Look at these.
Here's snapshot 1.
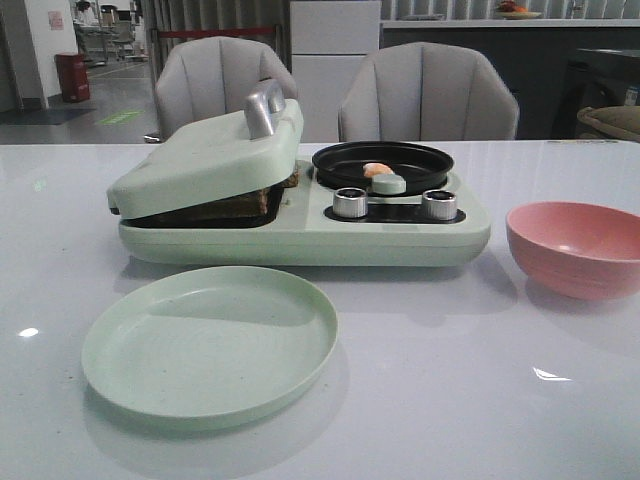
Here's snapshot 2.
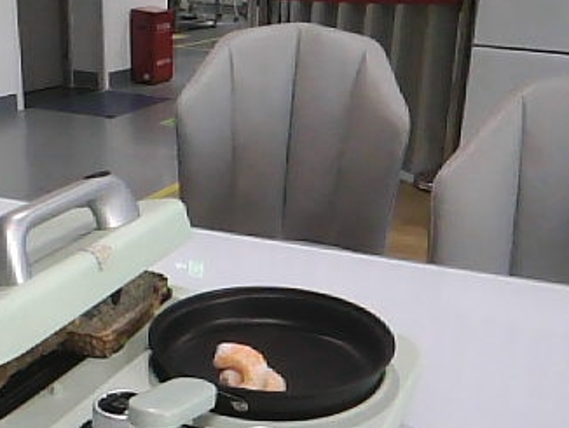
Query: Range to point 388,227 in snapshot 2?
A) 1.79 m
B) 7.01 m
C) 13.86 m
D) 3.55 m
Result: A)
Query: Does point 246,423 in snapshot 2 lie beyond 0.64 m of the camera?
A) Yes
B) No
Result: B)
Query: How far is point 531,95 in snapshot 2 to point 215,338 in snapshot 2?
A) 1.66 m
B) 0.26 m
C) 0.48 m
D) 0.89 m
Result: D)
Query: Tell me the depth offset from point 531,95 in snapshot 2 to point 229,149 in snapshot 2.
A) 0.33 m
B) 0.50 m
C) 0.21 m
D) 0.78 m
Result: B)
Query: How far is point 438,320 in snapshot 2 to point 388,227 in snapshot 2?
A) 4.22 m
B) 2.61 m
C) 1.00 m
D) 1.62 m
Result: C)
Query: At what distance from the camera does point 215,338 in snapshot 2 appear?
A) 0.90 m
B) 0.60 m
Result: B)
